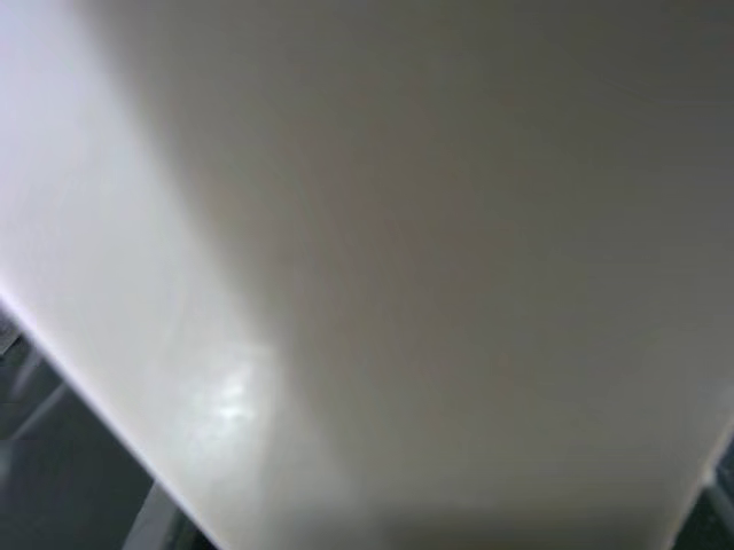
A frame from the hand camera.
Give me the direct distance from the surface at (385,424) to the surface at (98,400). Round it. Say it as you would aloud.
Three centimetres
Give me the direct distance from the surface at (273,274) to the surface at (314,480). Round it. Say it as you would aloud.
Three centimetres
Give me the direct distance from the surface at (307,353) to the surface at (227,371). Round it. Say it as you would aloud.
One centimetre
